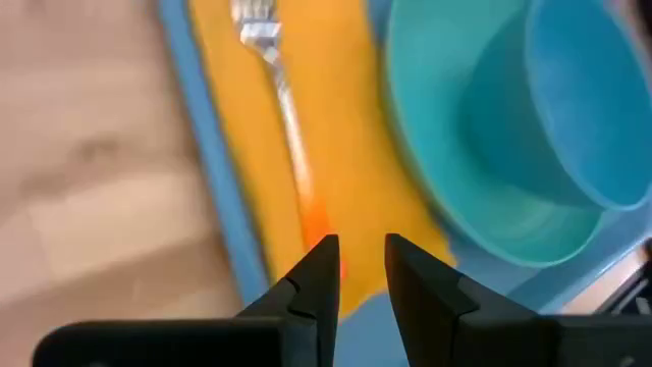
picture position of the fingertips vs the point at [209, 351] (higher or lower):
higher
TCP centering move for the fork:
left: 4.9 cm; up: 7.9 cm
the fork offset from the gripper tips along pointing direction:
10.2 cm
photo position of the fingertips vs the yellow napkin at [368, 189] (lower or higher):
lower
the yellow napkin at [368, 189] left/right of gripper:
right
